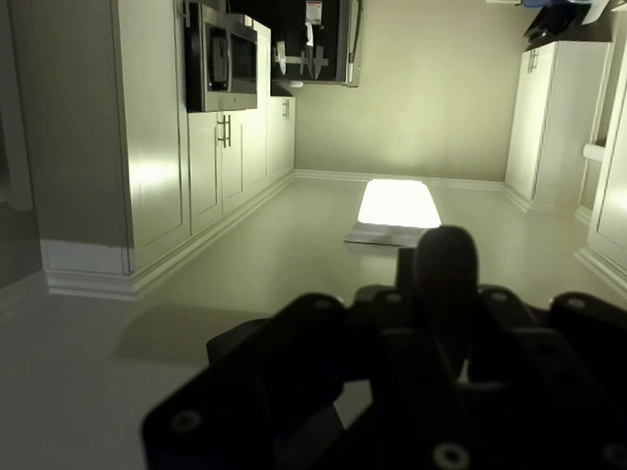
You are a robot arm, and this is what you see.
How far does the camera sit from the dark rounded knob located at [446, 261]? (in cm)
Roughly 13 centimeters.
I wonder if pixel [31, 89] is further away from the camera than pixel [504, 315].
yes
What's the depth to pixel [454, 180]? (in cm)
415 centimeters, roughly.
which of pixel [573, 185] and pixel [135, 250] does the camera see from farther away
Pixel [573, 185] is more distant.
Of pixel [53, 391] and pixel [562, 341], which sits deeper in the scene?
The farther one is pixel [53, 391].
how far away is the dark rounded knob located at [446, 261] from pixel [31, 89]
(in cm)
Roughly 177 centimeters in a straight line.
